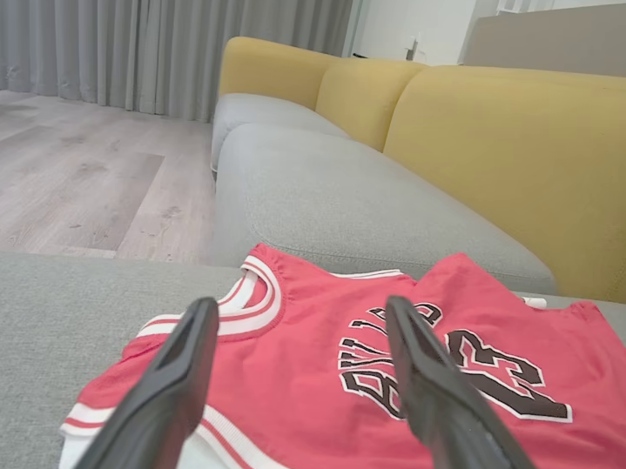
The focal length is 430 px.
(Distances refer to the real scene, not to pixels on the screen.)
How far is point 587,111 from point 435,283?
0.650 metres

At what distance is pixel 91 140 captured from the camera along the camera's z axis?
2.281 metres

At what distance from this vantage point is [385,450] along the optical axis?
0.708ft

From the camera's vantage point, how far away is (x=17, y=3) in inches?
118.05

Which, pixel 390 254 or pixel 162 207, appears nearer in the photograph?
pixel 390 254

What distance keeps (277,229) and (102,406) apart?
0.462 meters

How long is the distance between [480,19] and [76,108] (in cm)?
261.7

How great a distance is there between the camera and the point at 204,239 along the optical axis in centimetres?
137.7

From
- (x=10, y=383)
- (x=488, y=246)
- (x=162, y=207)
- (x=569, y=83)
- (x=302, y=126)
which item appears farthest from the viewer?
(x=302, y=126)

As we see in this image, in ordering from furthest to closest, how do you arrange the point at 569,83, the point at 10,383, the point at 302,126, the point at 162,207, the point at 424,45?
the point at 424,45 > the point at 302,126 > the point at 162,207 > the point at 569,83 > the point at 10,383

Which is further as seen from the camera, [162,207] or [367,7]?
[367,7]

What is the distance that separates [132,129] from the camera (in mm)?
2740

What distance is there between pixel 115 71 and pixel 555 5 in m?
2.932

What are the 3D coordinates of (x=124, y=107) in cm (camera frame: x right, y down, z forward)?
(-148.5, -99.6, 339.6)

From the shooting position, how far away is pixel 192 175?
204.4 centimetres

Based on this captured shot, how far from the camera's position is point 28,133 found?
84.21 inches

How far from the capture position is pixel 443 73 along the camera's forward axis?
4.702 ft

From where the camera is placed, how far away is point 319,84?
2740 millimetres

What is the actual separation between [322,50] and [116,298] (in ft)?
11.776

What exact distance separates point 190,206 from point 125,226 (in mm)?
323

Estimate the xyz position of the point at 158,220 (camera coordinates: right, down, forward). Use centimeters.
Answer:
(-53.1, -4.6, 145.5)

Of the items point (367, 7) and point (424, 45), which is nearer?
point (424, 45)

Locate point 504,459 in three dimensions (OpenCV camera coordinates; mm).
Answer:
(29, 35, 62)
